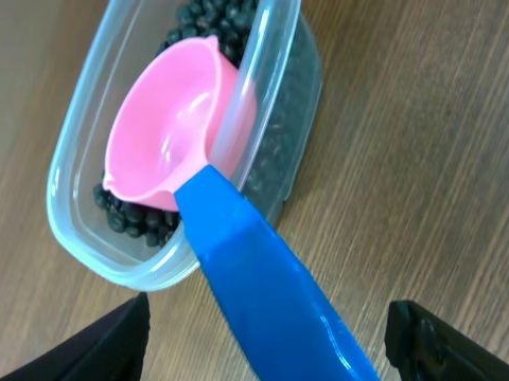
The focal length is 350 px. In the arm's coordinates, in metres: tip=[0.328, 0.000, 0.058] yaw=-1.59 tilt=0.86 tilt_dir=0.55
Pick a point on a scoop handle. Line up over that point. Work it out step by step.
Scoop handle: at (255, 264)
Spot straight below the gripper: (272, 315)
Error right in the image ≈ 0.005 m, after correcting for the viewing angle (in raw pixels, the point is left of the landing spot)
Error up in the image ≈ 0.013 m
Image right, in the arm's axes = (cos(yaw), sin(yaw)) = (cos(-1.59), sin(-1.59)) = (-0.019, -1.000)
Image up, in the arm's axes = (-sin(yaw), cos(yaw)) = (1.000, -0.019)
Move = error right · image right + error up · image up = 0.005 · (-0.019, -1.000) + 0.013 · (1.000, -0.019) = (0.013, -0.005) m
Target = tip + move = (0.328, 0.000) + (0.013, -0.005) = (0.341, -0.005) m
Distance to move = √(0.013² + (-0.005)²) = 0.014 m
Lined up already (within 0.02 m)? 0.014 < 0.02, so yes
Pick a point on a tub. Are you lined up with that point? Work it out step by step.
Tub: at (69, 229)
Spot straight below the gripper: (272, 315)
Error right in the image ≈ -0.113 m
Error up in the image ≈ 0.033 m
Image right, in the arm's axes = (cos(yaw), sin(yaw)) = (cos(-1.59), sin(-1.59)) = (-0.019, -1.000)
Image up, in the arm's axes = (-sin(yaw), cos(yaw)) = (1.000, -0.019)
Move = error right · image right + error up · image up = -0.113 · (-0.019, -1.000) + 0.033 · (1.000, -0.019) = (0.035, 0.112) m
Target = tip + move = (0.328, 0.000) + (0.035, 0.112) = (0.363, 0.112) m
Distance to move = √(0.035² + 0.112²) = 0.117 m
Lined up (within 0.02 m)? 0.117 ≥ 0.02, so no
